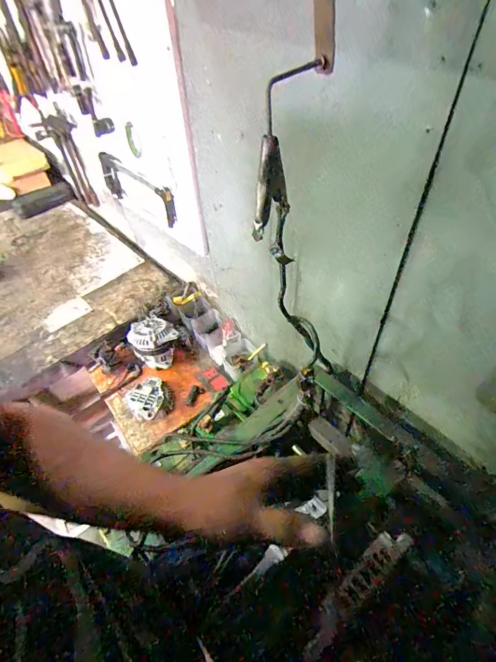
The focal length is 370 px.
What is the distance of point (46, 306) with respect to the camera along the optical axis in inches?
54.25

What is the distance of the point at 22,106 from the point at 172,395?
4.431 ft

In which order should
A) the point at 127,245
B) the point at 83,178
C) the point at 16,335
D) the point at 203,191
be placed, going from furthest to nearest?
the point at 127,245 → the point at 83,178 → the point at 16,335 → the point at 203,191

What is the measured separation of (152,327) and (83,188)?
0.65 metres

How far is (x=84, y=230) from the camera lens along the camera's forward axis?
68.66 inches

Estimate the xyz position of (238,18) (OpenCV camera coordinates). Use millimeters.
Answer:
(-17, -576, 688)

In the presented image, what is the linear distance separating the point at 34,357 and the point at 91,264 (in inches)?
19.52

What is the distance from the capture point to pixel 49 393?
4.025ft

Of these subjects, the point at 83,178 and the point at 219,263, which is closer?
the point at 219,263

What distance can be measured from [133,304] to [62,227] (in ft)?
2.33

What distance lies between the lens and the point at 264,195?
0.41 m

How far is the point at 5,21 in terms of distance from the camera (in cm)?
117.1

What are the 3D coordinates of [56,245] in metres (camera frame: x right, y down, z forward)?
(-0.860, -0.382, 1.671)

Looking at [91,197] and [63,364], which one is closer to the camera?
[63,364]

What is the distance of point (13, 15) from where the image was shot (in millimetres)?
1077

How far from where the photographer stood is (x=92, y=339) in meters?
1.28

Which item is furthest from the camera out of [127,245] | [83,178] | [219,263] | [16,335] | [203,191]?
[127,245]

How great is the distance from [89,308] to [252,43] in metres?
0.98

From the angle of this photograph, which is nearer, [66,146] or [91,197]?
[66,146]

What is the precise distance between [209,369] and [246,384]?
8.44 inches

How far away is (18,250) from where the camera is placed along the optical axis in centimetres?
159.8

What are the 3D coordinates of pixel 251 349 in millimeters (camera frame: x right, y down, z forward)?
(11, 62, 1250)

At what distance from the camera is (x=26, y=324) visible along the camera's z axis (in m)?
1.31
